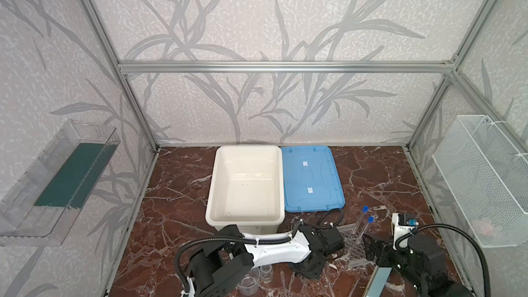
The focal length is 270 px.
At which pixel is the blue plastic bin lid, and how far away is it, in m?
(318, 187), 1.080 m
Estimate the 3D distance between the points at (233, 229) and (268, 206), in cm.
51.1
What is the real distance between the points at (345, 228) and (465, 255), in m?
0.433
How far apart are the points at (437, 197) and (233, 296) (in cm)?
89.0
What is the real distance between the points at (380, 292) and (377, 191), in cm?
41.0
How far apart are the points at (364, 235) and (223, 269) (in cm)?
44.1
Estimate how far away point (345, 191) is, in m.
1.080
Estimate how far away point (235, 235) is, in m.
0.515
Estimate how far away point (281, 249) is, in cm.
56.0
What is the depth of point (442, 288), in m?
0.547
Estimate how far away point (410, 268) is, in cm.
61.1
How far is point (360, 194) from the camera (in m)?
1.076
